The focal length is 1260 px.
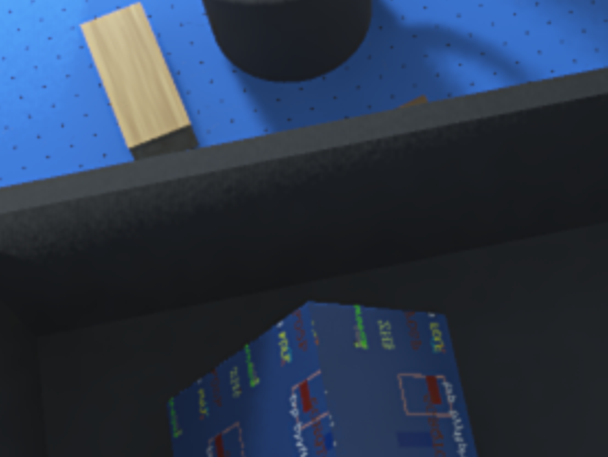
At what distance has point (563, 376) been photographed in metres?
0.512

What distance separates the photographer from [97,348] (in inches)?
21.26

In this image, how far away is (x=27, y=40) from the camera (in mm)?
610

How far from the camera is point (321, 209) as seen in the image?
1.567ft

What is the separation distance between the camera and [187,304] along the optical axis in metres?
0.540

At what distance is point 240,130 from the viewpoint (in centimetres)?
57.8

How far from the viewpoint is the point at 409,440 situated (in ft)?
1.360

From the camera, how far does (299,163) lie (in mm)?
441

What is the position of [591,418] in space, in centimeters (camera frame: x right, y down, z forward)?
(11.6, 7.7, 50.4)

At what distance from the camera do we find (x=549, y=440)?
502 mm

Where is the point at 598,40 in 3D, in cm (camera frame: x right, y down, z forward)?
(13.5, -8.6, 57.6)
